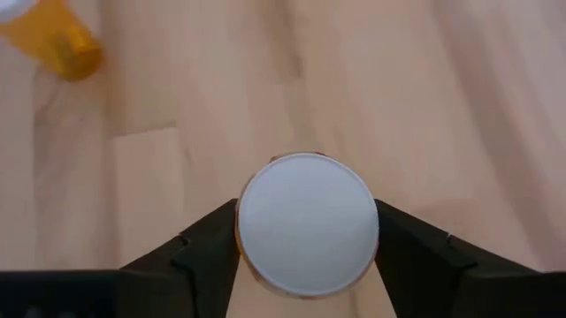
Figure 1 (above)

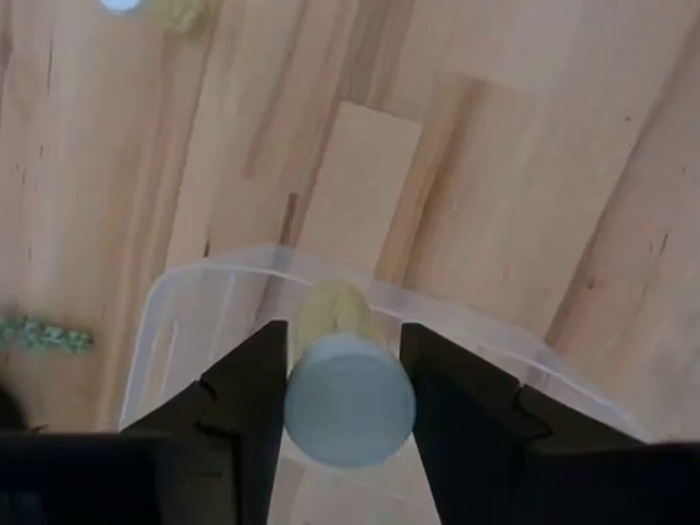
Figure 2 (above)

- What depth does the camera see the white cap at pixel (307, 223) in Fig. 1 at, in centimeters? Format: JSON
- {"result_cm": 9.1}
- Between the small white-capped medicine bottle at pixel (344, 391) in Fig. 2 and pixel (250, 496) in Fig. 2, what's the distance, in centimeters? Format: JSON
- {"result_cm": 3.0}
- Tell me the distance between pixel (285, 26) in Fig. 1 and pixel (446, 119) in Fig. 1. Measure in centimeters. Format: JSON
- {"result_cm": 13.2}
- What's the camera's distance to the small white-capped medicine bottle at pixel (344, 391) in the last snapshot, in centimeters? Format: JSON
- {"result_cm": 9.3}
